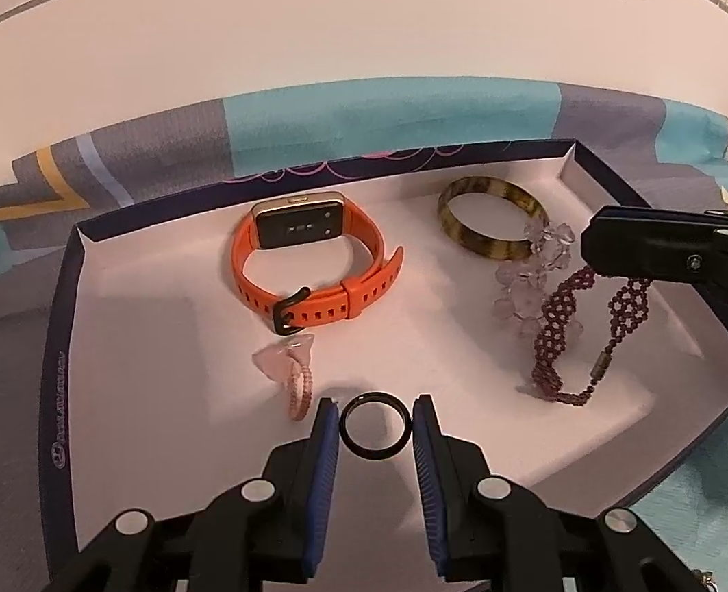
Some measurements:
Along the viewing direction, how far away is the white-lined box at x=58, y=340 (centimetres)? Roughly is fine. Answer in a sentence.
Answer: The distance between the lens and the white-lined box at x=58, y=340 is 13 centimeters.
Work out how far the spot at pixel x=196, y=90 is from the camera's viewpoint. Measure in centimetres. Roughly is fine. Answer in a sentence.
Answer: The estimated depth of the spot at pixel x=196, y=90 from the camera is 22 centimeters.
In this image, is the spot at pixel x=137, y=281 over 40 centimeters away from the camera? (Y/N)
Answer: N.
